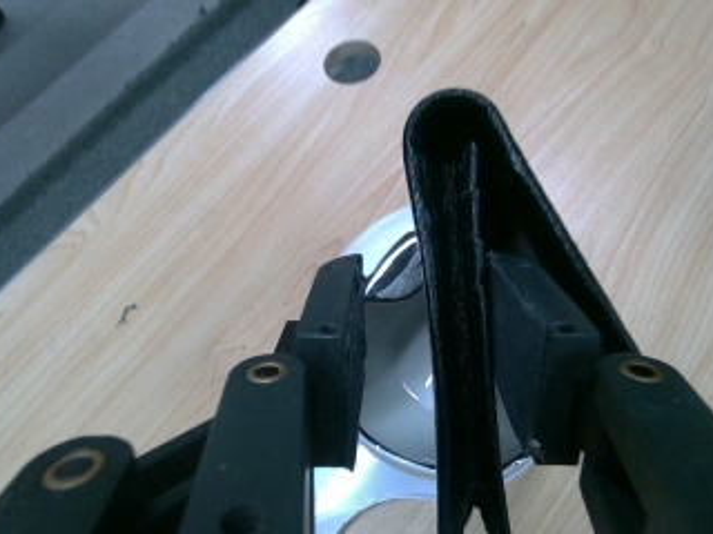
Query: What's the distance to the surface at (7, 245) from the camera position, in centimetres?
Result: 112.7 cm or so.
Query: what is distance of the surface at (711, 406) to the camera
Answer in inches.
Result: Maybe 10.5 in.
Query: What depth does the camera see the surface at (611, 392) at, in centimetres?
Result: Its depth is about 6.5 cm.
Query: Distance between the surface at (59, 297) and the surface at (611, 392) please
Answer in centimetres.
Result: Roughly 39.9 cm.
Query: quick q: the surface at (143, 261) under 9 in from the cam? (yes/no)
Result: no
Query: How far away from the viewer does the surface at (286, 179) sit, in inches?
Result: The depth is 14.8 in.
